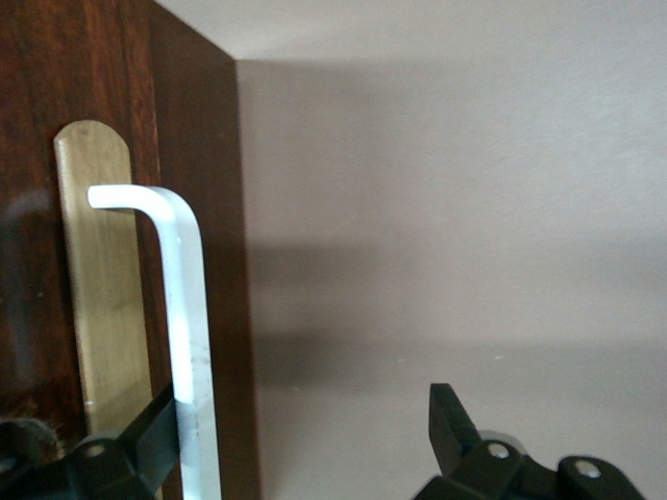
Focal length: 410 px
Query: Which one is more distant from the lens: the handle near column 188, row 313 or the spot at column 507, row 420?
Result: The spot at column 507, row 420.
Query: I'm trying to figure out if the brass plate near column 105, row 292 or the spot at column 296, row 204 is closer to the camera. Which?
Result: The brass plate near column 105, row 292.
Query: Quick one: depth of the spot at column 167, row 60 in centimeters?
Result: Roughly 18.7 cm.
Query: Estimate the distance that separates the handle near column 188, row 313 and the spot at column 299, row 472. Use centimeters.
Result: Roughly 22.0 cm.
Query: What's the as-the-crow-flies distance from the spot at column 167, row 60 to the brass plate near column 105, row 292 in centimeters?
Result: Roughly 11.4 cm.
Query: Need depth of the spot at column 521, row 191 from the camera. Use centimeters.
Result: Roughly 23.5 cm.
Query: Estimate the distance between the camera and the spot at column 339, row 117. Use centimeters.
Result: Roughly 25.5 cm.
Query: The spot at column 568, row 310 — depth in centimeters?
Result: Roughly 23.7 cm.
